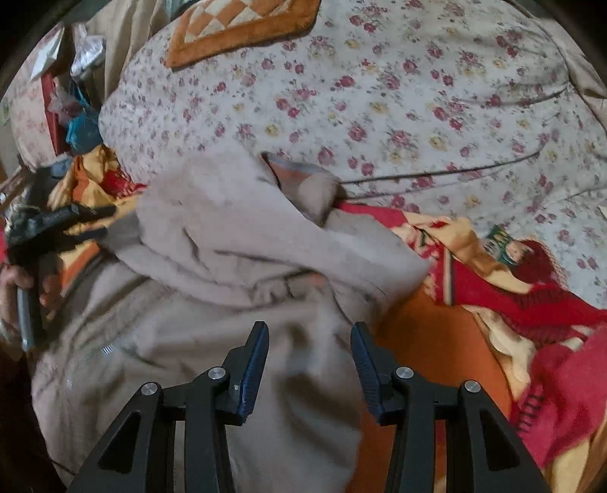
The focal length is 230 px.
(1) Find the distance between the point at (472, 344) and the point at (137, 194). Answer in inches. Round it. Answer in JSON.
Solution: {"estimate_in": 27}
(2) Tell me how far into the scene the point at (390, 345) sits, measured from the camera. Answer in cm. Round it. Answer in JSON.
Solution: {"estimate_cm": 17}
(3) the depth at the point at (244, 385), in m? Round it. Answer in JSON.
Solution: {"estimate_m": 0.07}
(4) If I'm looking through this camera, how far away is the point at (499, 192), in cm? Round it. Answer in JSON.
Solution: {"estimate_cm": 24}
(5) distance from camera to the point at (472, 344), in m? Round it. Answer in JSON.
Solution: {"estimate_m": 0.16}
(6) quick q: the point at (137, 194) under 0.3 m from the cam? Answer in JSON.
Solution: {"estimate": false}
